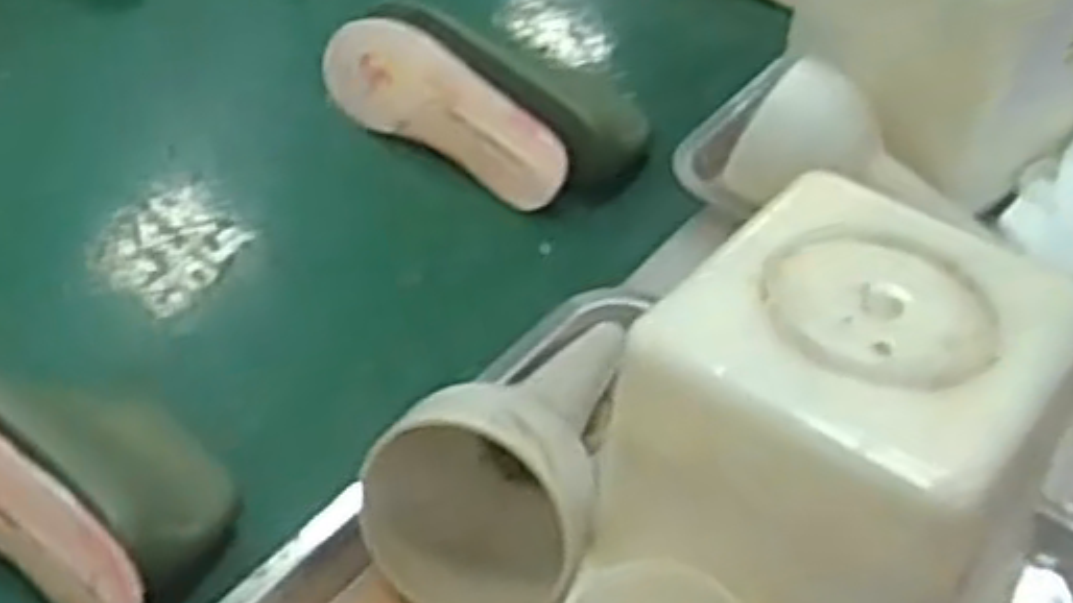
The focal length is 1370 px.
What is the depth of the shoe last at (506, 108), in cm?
92.7
